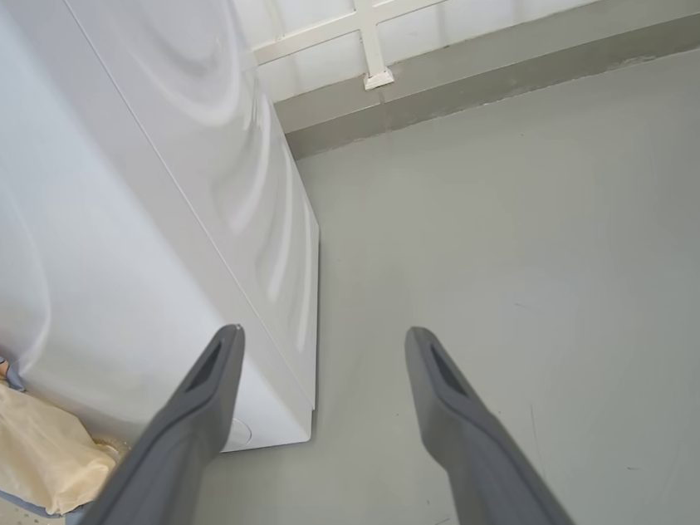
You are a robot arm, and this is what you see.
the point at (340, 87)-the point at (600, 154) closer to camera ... point at (600, 154)
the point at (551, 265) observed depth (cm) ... 56.0
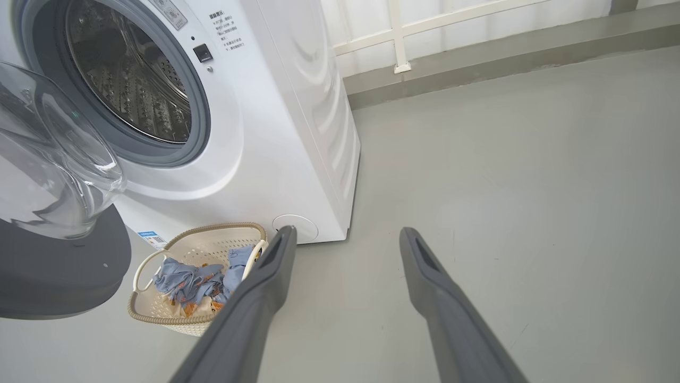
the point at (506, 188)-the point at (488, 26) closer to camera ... point at (506, 188)
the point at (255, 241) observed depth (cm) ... 59.3
